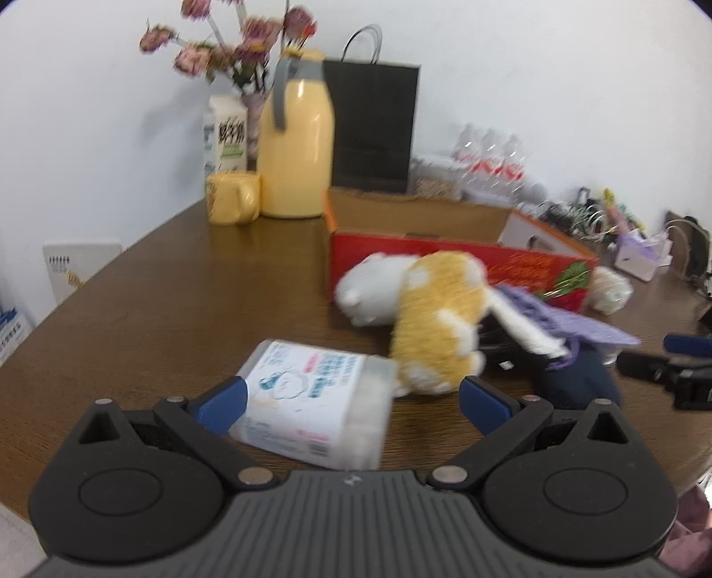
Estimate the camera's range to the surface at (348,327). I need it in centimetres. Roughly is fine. 29 centimetres.
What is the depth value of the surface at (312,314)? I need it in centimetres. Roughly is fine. 30 centimetres.
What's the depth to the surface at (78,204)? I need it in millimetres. 766 millimetres.
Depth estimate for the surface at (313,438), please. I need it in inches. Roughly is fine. 6 inches.
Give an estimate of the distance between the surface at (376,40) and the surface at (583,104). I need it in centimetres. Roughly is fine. 62 centimetres.
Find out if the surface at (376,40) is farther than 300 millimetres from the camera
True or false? True.
